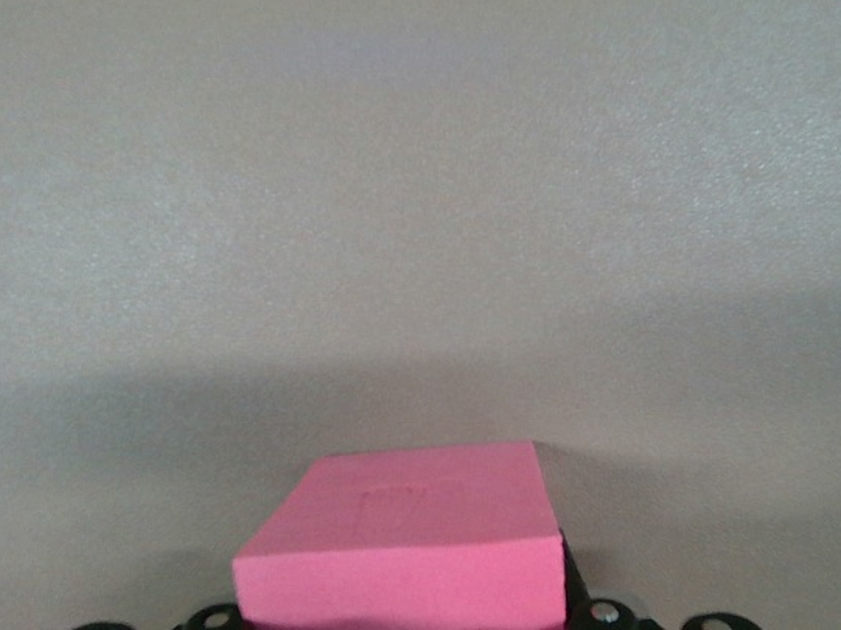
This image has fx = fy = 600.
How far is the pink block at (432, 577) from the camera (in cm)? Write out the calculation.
True size ≈ 5.8 cm
Opposite edges: (236, 590), (562, 570)
Apparent size = √((562 - 236)² + (590 - 570)²) = 327 px
Distance = focal length · true size / apparent size = 600 · 5.8 / 327 = 10.6 cm
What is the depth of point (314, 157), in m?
0.16
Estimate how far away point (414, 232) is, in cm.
16.0
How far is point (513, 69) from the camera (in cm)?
15.6
